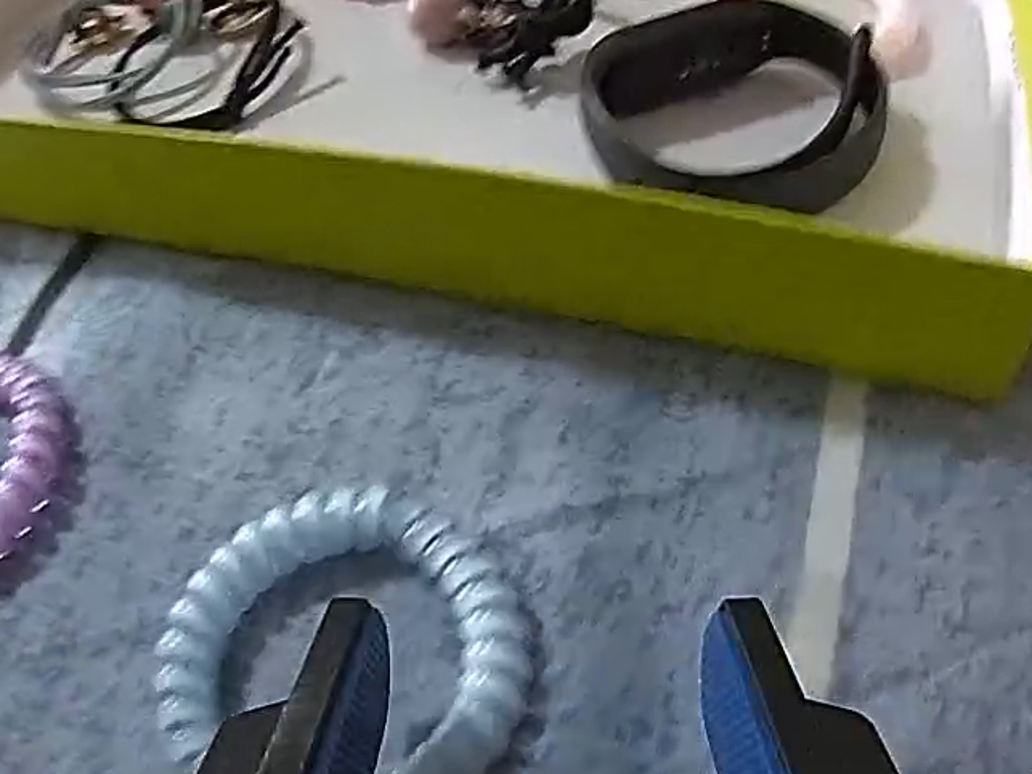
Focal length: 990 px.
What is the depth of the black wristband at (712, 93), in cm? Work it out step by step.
Actual span ~ 6.0 cm
Endpoints: (583, 71), (887, 123)
Apparent span = sqrt((887 - 583)**2 + (123 - 71)**2) = 308 px
Depth = focal length * actual span / apparent span = 990 * 6.0 / 308 = 19.3 cm
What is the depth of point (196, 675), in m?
0.133
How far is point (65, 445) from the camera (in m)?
0.161
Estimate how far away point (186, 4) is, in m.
0.232
